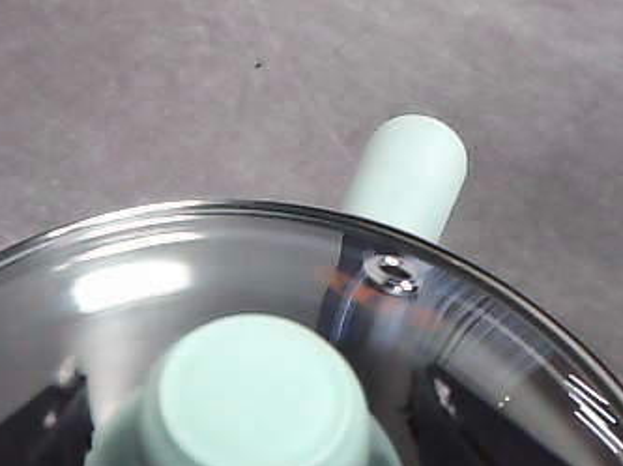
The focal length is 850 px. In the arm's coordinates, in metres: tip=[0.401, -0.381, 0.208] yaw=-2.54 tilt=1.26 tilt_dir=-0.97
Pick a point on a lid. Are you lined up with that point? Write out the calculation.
Lid: pixel (92, 294)
Where the gripper would land if lowered straight down: (253, 363)
Error right in the image: about -0.032 m
Error up in the image: about 0.035 m
Image right, in the arm's axes = (cos(yaw), sin(yaw)) = (cos(-2.54), sin(-2.54)) = (-0.824, -0.566)
Image up, in the arm's axes = (-sin(yaw), cos(yaw)) = (0.566, -0.824)
Move = error right * image right + error up * image up = -0.032 * (-0.824, -0.566) + 0.035 * (0.566, -0.824) = (0.046, -0.011) m
New position = tip + move = (0.401, -0.381) + (0.046, -0.011) = (0.447, -0.392) m
Distance to move = sqrt(0.046^2 + (-0.011)^2) = 0.047 m
Lined up (within 0.02 m)? 0.047 >= 0.02, so no
